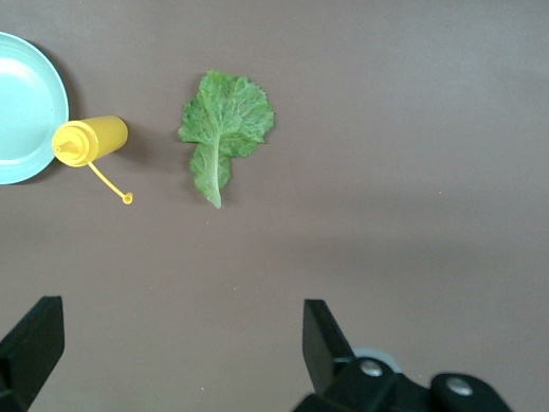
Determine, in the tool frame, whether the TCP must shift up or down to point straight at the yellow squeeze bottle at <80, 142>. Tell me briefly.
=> Move up.
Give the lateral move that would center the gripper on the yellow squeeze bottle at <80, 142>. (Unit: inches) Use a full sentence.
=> In the left-right direction, the yellow squeeze bottle at <80, 142> is displaced from the claw by 4.7 in left.
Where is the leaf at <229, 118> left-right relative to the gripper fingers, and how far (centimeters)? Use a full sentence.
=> The off-center distance of the leaf at <229, 118> from the gripper centerline is 3.3 cm right.
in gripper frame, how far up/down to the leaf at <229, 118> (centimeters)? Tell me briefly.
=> You'd move 7.0 cm up.
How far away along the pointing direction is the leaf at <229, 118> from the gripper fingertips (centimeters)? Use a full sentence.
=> The remaining forward travel before the fingers are even with the leaf at <229, 118> is 37.3 cm.
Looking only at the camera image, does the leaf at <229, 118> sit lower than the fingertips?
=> No.
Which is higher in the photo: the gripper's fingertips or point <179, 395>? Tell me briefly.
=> In the photo, the gripper's fingertips appear higher than point <179, 395>.
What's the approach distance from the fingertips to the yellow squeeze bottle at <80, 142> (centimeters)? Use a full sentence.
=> To be level with the yellow squeeze bottle at <80, 142>, the gripper must still advance 24.8 cm.
